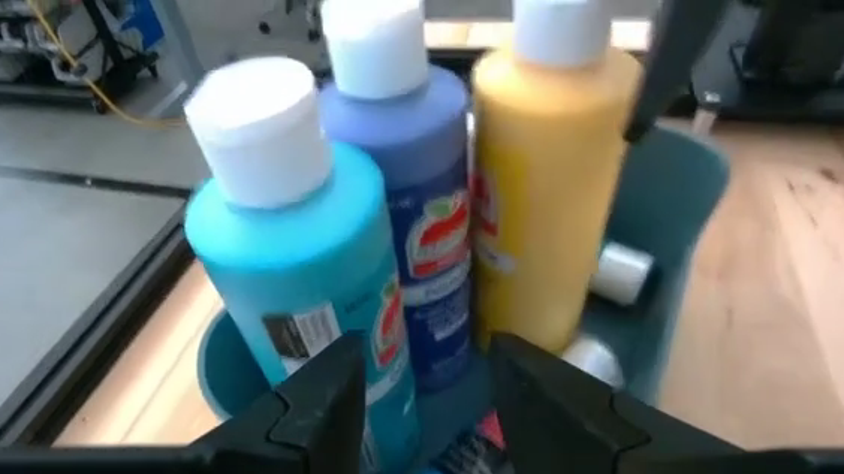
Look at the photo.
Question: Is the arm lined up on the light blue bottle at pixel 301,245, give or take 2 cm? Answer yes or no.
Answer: no

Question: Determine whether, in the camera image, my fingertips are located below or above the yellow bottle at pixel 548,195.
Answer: below

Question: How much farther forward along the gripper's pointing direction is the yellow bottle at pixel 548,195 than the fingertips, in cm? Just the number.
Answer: 5.8

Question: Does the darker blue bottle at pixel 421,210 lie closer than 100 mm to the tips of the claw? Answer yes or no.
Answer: yes

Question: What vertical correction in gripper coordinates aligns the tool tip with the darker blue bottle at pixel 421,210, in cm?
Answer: 2.2 up

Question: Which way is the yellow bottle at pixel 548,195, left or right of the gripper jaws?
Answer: right

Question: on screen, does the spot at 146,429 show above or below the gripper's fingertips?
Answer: below

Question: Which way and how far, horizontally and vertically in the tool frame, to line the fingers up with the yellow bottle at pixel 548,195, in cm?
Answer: 4.1 right, 2.6 up

